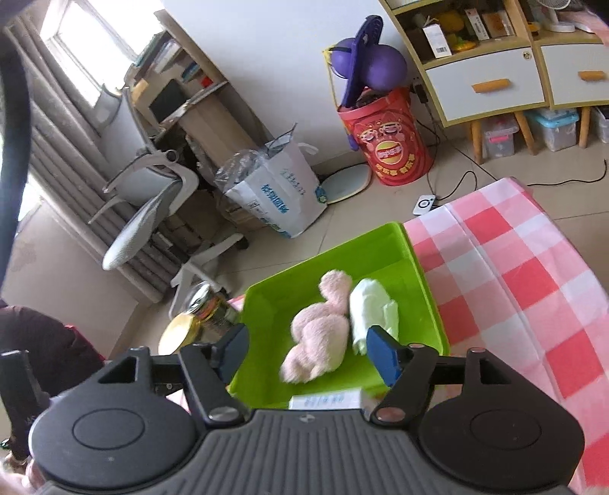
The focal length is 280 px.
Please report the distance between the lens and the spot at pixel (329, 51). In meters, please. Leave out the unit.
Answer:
0.755
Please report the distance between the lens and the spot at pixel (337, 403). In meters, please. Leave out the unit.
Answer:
0.191
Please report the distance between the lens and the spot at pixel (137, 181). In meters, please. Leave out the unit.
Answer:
1.106
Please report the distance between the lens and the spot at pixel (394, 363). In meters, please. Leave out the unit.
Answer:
0.096
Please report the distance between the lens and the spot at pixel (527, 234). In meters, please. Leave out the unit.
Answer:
0.281
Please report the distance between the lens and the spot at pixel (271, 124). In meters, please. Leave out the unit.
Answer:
1.262
